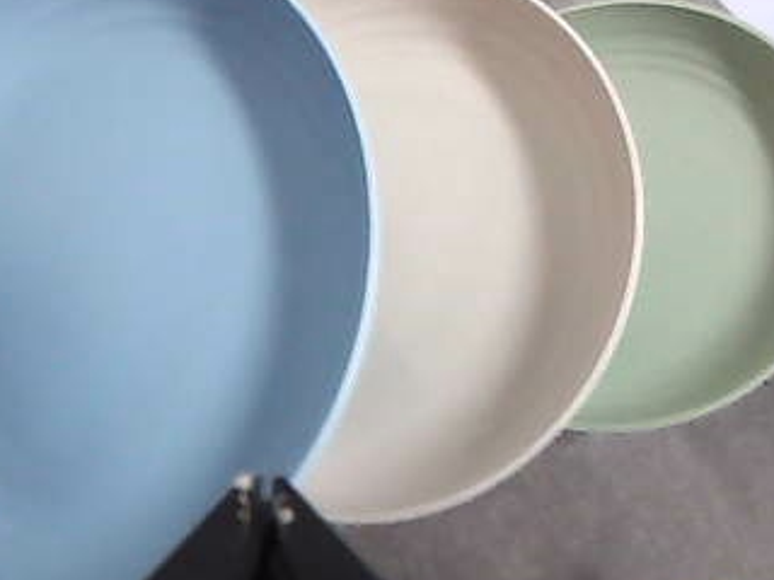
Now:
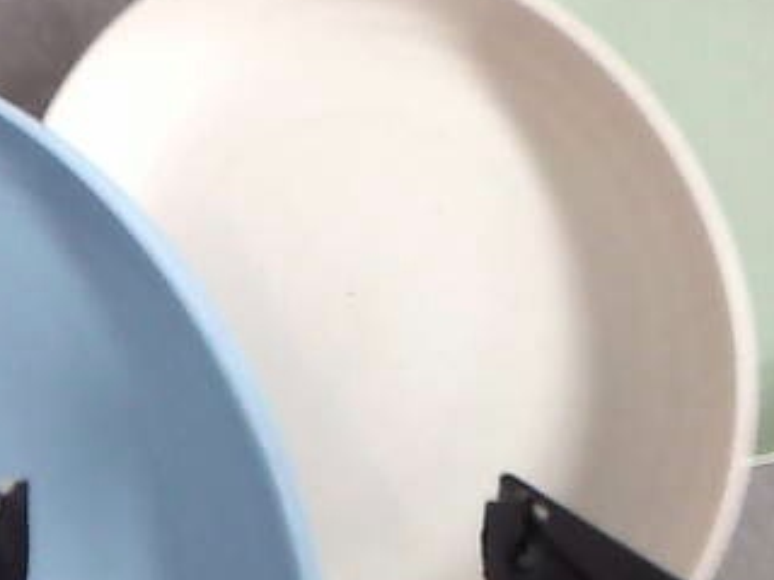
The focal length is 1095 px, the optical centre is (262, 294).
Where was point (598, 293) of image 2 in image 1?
[550, 179]
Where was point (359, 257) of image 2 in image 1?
[384, 190]
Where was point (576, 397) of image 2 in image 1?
[538, 253]
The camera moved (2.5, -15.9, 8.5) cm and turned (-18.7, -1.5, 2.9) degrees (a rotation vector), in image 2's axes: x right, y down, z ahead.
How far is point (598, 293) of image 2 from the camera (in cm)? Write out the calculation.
Match in image 1: (550, 179)
Lens distortion: small
Without the rotation = (550, 179) rotated by (18.7, 1.5, -2.9) degrees = (594, -230)
Shift in y = -230 − 293 = -523 px
Pixels from centre = -230 − 294 = -524 px
Depth = (focal length × move down − pixels from centre × move ahead) ÷ shift = (1095 × (-15.9) − (-524) × 8.5) ÷ (-523) = (-17410.5 − (-4454)) ÷ (-523) = -12956.5 ÷ (-523) = 24.8 cm
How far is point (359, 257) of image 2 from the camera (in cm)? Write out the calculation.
Match in image 1: (384, 190)
Lens distortion: small
Without the rotation = (384, 190) rotated by (18.7, 1.5, -2.9) degrees = (410, -205)
Shift in y = -205 − 257 = -462 px
Pixels from centre = -205 − 294 = -499 px
Depth = (focal length × move down − pixels from centre × move ahead) ÷ shift = (1095 × (-15.9) − (-499) × 8.5) ÷ (-462) = (-17410.5 − (-4241.5)) ÷ (-462) = -13169 ÷ (-462) = 28.5 cm
